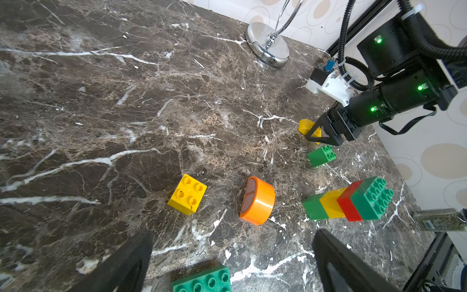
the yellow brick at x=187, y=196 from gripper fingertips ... 10.4 centimetres
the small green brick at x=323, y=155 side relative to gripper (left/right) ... right
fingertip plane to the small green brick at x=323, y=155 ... 23.3 centimetres
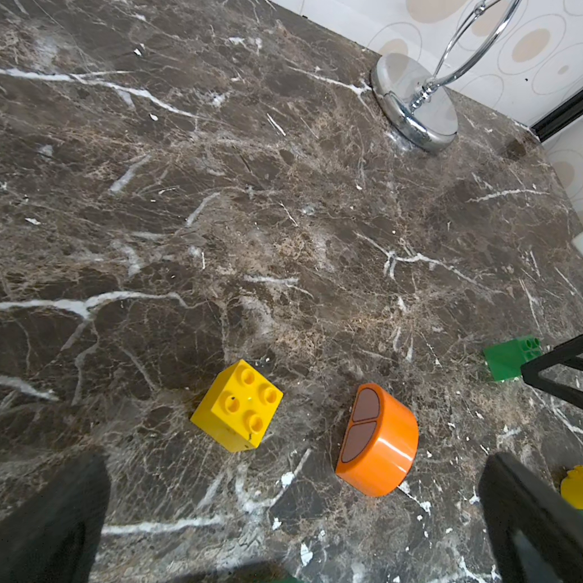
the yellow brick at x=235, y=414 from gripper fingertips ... 10.5 centimetres
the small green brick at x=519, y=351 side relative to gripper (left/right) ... right
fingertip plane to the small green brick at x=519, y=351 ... 22.0 centimetres
